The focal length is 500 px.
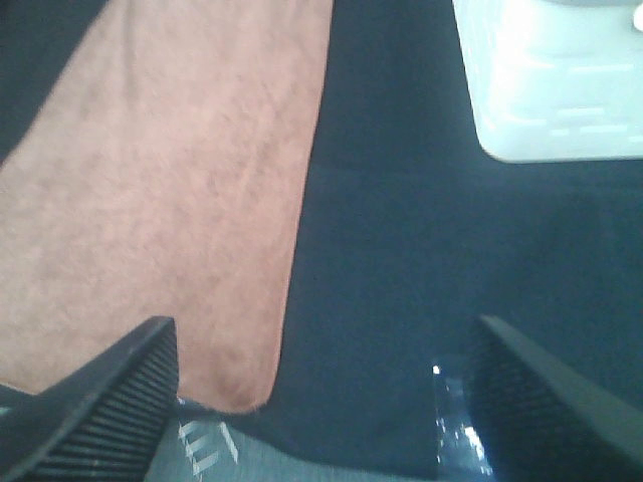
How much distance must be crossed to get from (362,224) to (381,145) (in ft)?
0.311

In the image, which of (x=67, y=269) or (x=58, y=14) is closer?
(x=67, y=269)

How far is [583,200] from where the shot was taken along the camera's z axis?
0.463 meters

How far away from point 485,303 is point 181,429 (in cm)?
26.7

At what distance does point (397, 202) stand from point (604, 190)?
188mm

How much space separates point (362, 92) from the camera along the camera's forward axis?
55.0 cm

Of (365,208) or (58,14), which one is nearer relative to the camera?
(365,208)

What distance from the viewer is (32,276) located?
0.469 meters

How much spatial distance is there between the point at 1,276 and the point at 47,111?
0.201 m

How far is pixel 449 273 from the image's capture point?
1.443 feet

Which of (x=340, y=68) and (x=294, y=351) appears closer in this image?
(x=294, y=351)

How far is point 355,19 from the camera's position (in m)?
0.604

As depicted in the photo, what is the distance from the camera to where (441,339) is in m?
0.412

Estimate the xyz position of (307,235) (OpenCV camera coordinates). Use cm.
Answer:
(-1.3, 1.1, 46.9)

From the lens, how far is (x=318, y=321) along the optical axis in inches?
16.85

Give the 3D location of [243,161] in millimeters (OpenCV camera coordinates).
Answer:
(-80, -64, 517)

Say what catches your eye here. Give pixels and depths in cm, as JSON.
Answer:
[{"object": "towel", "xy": [172, 182], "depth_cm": 51.0}]

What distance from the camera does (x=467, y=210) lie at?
0.468 m
